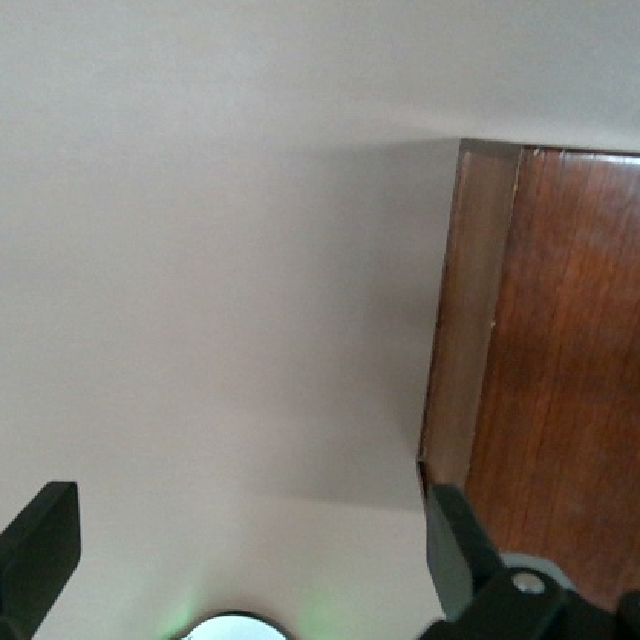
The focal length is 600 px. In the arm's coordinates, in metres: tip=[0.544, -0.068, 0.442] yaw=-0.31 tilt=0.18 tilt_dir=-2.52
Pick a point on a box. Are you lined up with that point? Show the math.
Box: pixel (605, 377)
Where the gripper would land: (326, 251)
Offset right in the image ≈ 0.191 m
Offset up in the image ≈ -0.048 m
Image right, in the arm's axes = (cos(yaw), sin(yaw)) = (cos(-0.31), sin(-0.31)) = (0.952, -0.305)
Image up, in the arm's axes = (-sin(yaw), cos(yaw)) = (0.305, 0.952)
Move = offset right × image right + offset up × image up = 0.191 × (0.952, -0.305) + (-0.048) × (0.305, 0.952) = (0.167, -0.104) m
New position = tip + move = (0.544, -0.068) + (0.167, -0.104) = (0.711, -0.172) m
Length of the move = √(0.167² + (-0.104)²) = 0.197 m
Lined up (within 0.02 m)? 0.197 ≥ 0.02, so no
